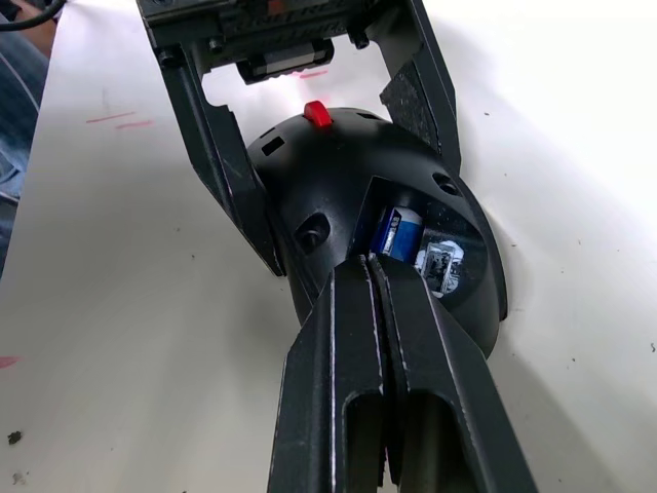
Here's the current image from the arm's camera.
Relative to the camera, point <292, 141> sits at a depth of 5 in.
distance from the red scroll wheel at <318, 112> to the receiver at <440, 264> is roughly 2 in
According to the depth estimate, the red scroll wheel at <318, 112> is 5 in from the camera.
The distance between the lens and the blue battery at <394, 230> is 4 in.
